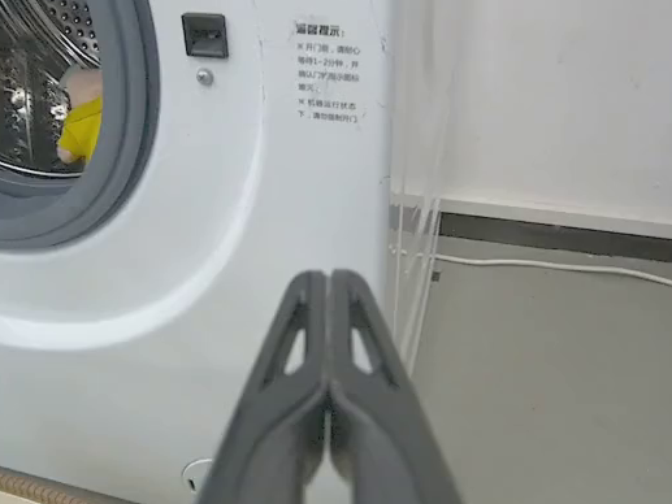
**Question:** what depth is the gasket seen at (129, 121) at
**Answer:** 14.2 inches

**Question:** When you look at this picture and think about how far things are from the camera, which would you say is nearer, pixel (160, 70) or pixel (589, 70)?
**Answer:** pixel (160, 70)

**Question:** Camera-to-pixel (202, 430) range?
**Answer:** 19.5 inches

**Question:** depth of pixel (128, 433) relative to pixel (315, 246), how much more
**Answer:** 6.8 inches

